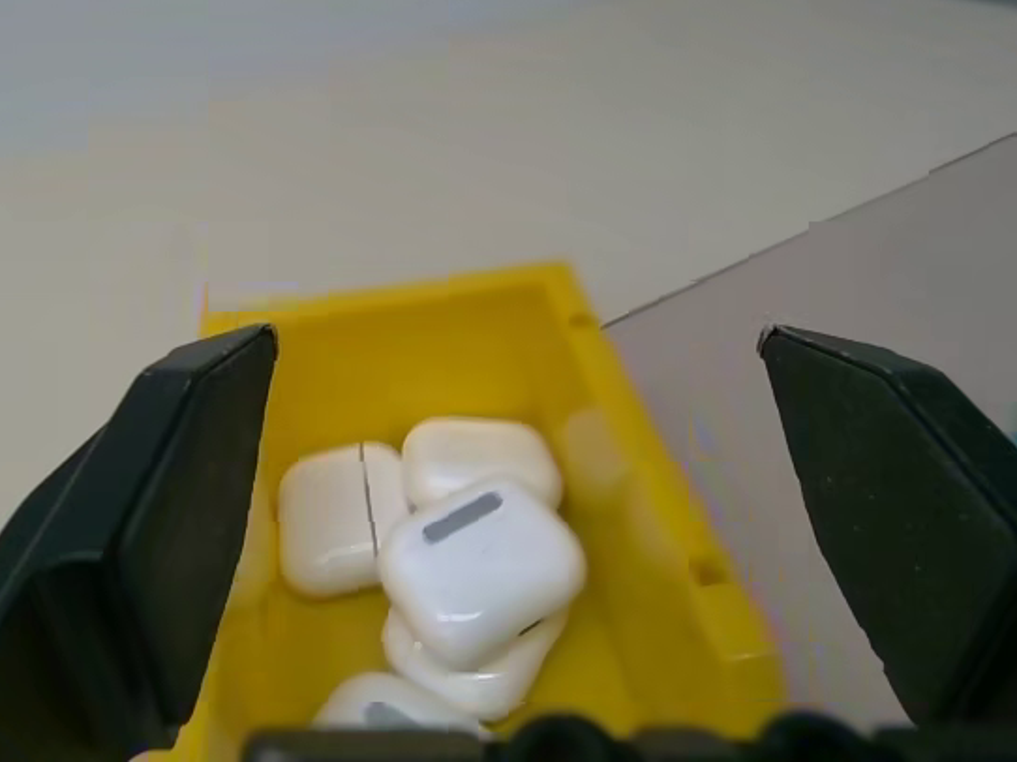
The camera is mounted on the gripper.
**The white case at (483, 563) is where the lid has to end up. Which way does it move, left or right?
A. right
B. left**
A

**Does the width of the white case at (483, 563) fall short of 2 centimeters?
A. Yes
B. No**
B

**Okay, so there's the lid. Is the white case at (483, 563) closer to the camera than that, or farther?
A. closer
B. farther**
B

